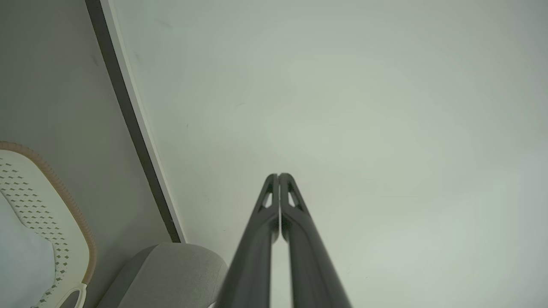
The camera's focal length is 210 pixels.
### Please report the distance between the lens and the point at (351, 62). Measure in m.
0.557 metres

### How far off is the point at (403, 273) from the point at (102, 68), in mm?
1478 millimetres

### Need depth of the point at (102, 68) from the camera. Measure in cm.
56.7 centimetres

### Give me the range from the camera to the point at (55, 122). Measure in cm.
44.5 centimetres

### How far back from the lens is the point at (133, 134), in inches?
26.9 inches

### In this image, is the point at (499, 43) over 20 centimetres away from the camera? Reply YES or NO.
YES

